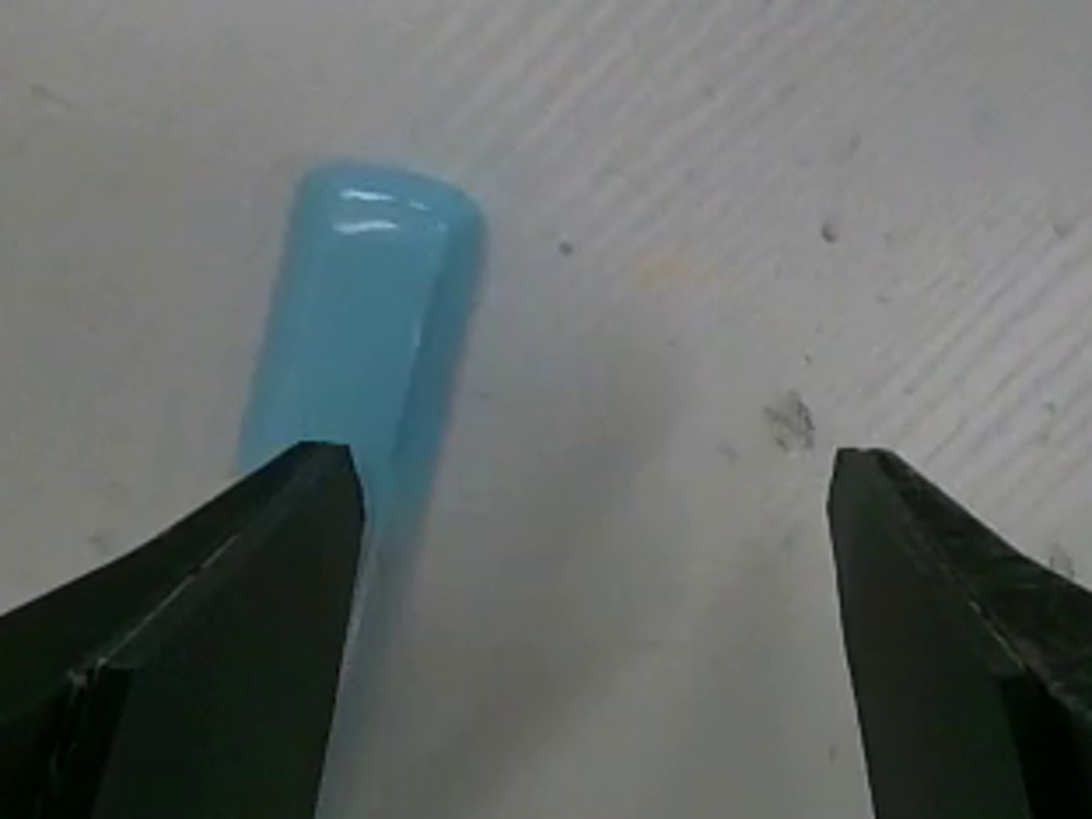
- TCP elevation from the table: 3.5 cm
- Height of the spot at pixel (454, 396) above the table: 0.0 cm
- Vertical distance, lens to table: 18.1 cm
